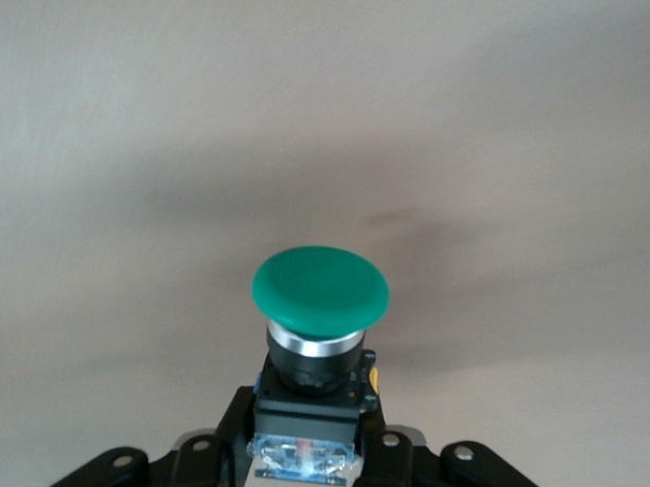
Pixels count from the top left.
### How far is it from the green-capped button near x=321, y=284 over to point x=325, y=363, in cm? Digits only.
2.3

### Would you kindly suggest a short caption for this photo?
Green push button against a plain pale background

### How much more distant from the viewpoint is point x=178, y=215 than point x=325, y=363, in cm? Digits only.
5.2

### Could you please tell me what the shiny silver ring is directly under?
The shiny silver ring is directly under the green mushroom-shaped cap.

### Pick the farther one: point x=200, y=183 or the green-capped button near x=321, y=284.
point x=200, y=183

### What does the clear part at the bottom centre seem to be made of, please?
Transparent plastic

